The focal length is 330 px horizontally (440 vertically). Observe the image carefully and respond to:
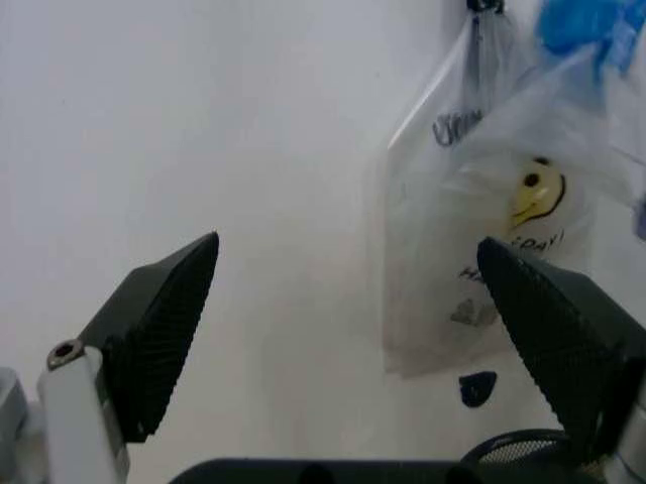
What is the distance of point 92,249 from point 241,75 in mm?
232

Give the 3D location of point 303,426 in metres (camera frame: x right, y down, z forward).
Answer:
(-0.025, 0.197, 0.477)

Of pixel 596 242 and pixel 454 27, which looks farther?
pixel 596 242

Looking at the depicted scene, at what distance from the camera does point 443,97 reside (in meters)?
0.41

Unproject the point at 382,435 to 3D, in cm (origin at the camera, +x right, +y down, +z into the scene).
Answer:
(9.5, 21.9, 50.4)

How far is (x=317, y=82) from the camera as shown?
393 millimetres

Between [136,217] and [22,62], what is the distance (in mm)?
156

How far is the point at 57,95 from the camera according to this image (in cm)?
34.9

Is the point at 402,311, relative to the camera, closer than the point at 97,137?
No

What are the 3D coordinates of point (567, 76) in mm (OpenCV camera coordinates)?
(322, -165, 425)

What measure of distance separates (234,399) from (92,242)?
230 mm

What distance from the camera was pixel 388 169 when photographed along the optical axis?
1.389 feet

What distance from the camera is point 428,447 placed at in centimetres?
52.5

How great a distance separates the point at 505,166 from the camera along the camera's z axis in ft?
1.44

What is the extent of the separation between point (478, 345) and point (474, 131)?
23.8 centimetres

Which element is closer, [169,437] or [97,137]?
[97,137]

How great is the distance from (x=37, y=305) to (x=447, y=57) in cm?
54.2

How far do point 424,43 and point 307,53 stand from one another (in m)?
0.15

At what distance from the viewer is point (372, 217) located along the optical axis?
0.43 meters

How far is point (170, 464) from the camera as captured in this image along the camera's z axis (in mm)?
451

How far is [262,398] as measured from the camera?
457mm
